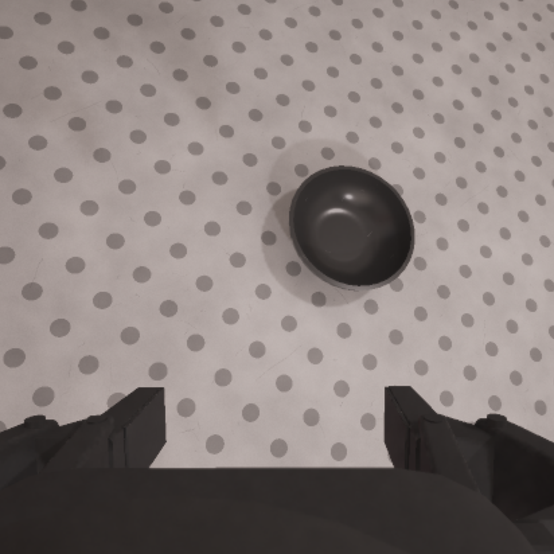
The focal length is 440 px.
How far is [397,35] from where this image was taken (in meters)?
0.396

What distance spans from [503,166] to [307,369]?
0.839ft

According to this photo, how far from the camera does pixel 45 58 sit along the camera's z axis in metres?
0.317

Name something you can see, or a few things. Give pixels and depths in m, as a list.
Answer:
- bowl [351,227]: 0.325 m

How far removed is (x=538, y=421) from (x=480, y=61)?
0.327 m

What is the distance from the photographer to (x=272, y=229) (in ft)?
1.035

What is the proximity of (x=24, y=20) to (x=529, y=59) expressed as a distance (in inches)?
17.40

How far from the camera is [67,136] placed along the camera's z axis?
0.304 meters

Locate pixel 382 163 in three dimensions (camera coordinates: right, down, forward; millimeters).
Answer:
(86, -92, 352)

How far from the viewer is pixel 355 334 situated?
12.03 inches

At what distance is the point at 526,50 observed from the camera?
428mm

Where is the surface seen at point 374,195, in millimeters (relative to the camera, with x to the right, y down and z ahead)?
(73, -60, 322)

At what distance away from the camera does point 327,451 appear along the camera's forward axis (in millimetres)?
279

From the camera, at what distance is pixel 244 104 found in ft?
1.117
